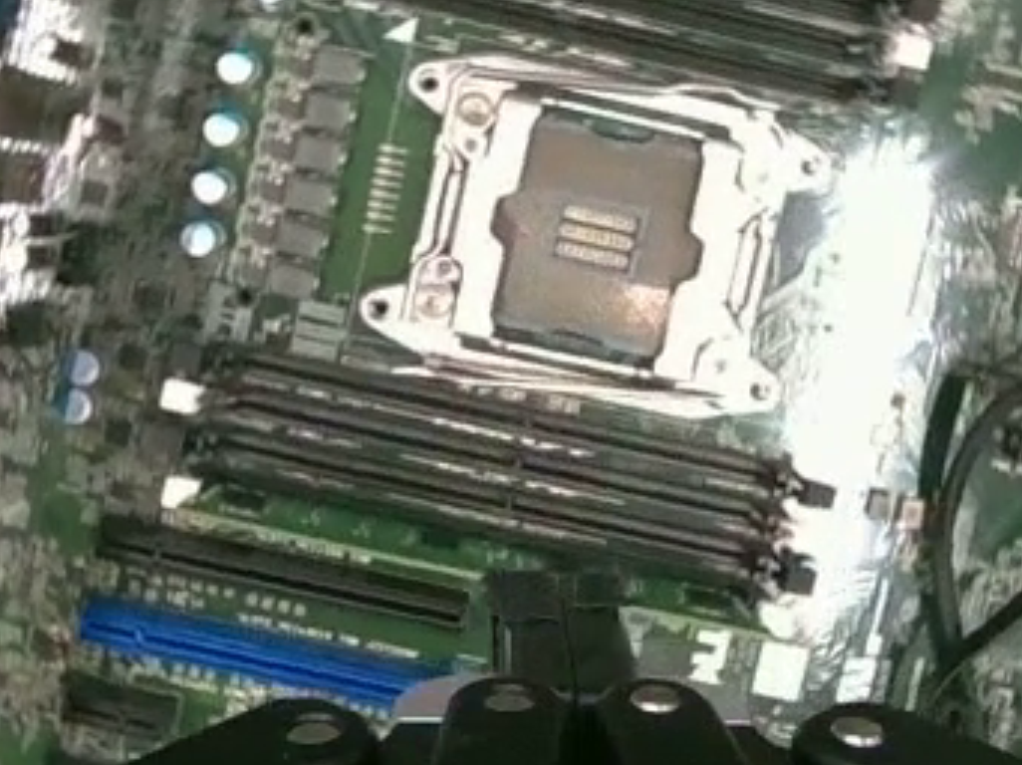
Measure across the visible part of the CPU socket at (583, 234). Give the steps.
Real span ~ 8.4 cm
Edges: (424, 209), (769, 264)
Span in pixels = sqrt((769 - 424)**2 + (264 - 209)**2) = 349 px
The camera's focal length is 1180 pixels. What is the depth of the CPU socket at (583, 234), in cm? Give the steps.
Depth = focal length * real span / span in pixels = 1180 * 8.4 / 349 = 28.4 cm
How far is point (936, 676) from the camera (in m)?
0.287
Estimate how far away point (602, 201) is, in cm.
28.4
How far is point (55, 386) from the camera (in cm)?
28.6
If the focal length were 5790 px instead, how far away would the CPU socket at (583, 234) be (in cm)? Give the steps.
Depth = focal length * real span / span in pixels = 5790 * 8.4 / 349 = 139.4 cm
